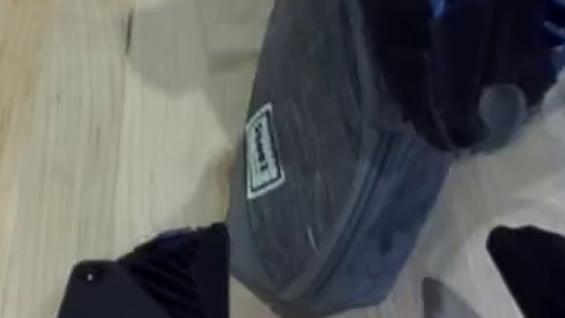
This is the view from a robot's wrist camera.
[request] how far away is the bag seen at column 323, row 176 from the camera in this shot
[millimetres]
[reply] 205 mm
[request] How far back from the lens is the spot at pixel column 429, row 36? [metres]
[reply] 0.144 m
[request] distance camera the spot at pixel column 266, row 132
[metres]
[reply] 0.238 m
